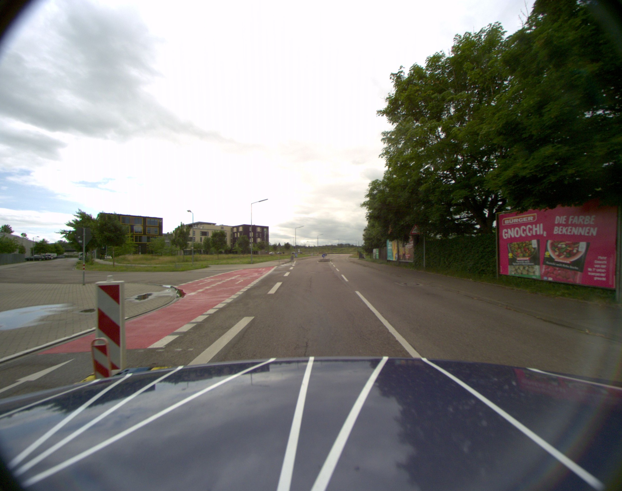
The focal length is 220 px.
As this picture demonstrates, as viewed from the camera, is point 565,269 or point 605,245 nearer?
point 605,245

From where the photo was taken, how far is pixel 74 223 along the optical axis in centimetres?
3719

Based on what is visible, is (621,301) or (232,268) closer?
(621,301)

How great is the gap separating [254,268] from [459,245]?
734 inches

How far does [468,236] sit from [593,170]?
957 cm

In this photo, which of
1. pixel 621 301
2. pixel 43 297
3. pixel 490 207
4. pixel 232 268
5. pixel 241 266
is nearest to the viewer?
pixel 621 301

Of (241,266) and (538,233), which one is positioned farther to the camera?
(241,266)

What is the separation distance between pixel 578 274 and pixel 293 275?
1287 centimetres

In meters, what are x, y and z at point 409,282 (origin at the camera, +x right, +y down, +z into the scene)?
(5.26, 1.85, 11.84)

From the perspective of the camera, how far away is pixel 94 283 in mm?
13772

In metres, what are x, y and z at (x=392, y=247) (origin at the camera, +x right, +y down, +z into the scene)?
(8.56, -0.01, 23.27)

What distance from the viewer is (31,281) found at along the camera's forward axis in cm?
1504

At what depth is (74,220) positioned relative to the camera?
120 feet

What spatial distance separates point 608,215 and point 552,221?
54.5 inches

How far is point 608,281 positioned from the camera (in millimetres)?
5864

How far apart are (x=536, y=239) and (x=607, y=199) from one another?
2967mm

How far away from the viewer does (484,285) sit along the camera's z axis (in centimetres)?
920

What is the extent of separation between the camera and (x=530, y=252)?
8.03 meters

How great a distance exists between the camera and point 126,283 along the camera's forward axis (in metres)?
13.5

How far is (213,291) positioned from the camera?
33.3 feet

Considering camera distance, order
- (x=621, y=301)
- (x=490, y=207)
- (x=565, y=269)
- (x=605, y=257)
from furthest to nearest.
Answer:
(x=490, y=207) > (x=565, y=269) > (x=605, y=257) > (x=621, y=301)

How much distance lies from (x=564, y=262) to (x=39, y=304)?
18.1m

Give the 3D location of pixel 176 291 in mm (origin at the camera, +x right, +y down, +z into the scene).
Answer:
(-6474, 2084, 10433)
